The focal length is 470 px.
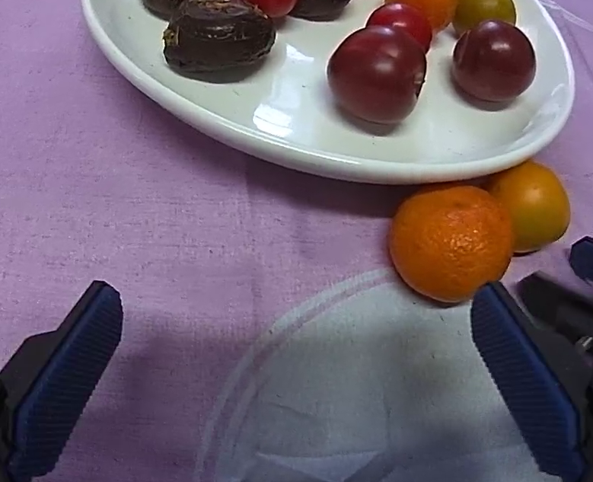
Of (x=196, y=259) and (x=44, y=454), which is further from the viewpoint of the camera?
(x=196, y=259)

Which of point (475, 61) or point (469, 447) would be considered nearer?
point (469, 447)

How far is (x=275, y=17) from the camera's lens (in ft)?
0.708

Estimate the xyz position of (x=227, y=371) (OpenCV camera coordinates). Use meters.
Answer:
(-0.022, 0.042, 0.143)

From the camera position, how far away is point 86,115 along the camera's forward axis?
176mm

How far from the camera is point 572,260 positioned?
0.599 feet

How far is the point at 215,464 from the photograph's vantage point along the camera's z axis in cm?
12.9

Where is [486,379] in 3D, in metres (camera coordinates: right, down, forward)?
(0.068, 0.052, 0.156)

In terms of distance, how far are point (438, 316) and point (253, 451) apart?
8.0cm

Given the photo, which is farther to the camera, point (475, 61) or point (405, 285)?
point (475, 61)

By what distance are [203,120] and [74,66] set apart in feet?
0.311

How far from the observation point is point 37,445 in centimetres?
7.0

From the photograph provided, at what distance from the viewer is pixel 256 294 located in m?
0.157

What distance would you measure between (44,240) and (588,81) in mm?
319

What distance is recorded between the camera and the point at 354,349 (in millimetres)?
153

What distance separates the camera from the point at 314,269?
16.4cm

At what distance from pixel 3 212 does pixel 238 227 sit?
89mm

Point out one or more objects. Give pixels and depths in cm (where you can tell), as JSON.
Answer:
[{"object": "mandarin", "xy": [450, 243], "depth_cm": 14.2}, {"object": "white oval plate", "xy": [302, 148]}, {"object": "smooth orange-yellow fruit", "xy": [530, 205], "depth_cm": 16.1}]
